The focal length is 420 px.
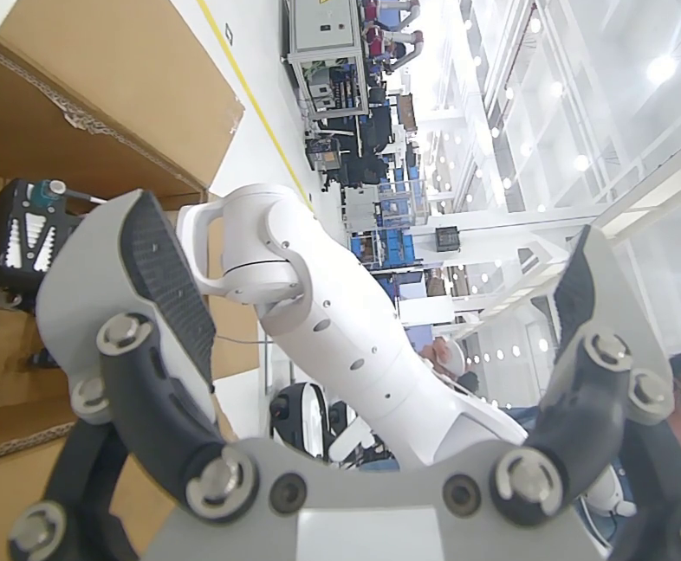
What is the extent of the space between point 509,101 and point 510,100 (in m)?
0.03

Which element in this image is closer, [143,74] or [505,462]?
[505,462]

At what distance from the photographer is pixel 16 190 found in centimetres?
29.7

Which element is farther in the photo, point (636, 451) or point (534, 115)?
point (534, 115)

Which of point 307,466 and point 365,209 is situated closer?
point 307,466

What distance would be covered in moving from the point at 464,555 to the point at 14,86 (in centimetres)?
35.8

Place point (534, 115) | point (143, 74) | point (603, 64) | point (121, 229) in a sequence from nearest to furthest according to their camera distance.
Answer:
point (121, 229) → point (143, 74) → point (603, 64) → point (534, 115)

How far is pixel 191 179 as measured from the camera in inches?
17.29

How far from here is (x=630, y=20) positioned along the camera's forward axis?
151.00 inches

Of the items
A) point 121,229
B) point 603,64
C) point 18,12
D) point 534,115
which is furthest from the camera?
point 534,115

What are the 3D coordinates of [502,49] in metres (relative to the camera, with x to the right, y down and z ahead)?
(2.595, -3.699, 5.958)

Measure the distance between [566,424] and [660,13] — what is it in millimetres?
5311

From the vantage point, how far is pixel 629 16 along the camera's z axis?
382.5 centimetres

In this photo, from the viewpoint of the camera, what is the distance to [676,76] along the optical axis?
3.37 meters

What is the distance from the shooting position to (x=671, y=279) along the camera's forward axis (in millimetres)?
4017

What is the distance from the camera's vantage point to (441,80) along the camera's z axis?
262.42 inches

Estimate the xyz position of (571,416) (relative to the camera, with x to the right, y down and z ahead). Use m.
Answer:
(0.042, 0.025, 0.075)

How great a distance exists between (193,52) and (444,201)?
7.30 meters

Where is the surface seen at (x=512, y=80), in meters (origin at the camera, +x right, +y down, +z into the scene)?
(2.822, -3.271, 6.150)

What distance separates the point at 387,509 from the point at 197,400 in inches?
1.70

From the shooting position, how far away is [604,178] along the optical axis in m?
4.81

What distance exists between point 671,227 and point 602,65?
6.929ft

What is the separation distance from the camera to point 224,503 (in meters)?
0.07
